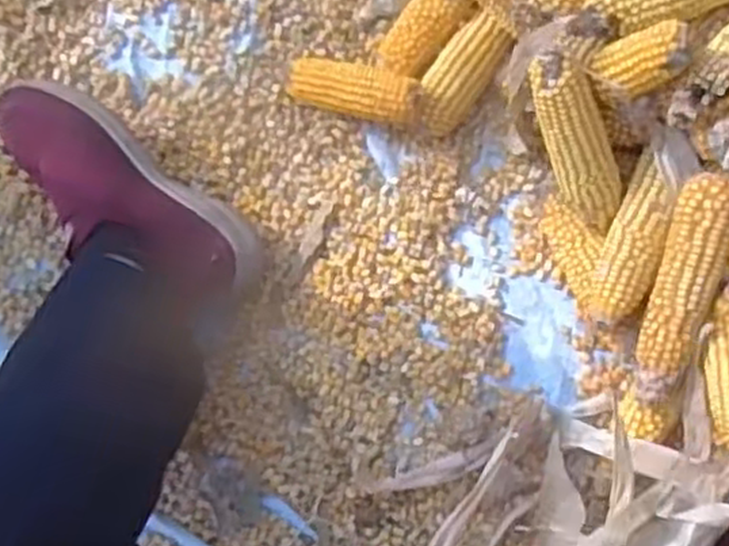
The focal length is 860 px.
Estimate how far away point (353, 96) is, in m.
0.751
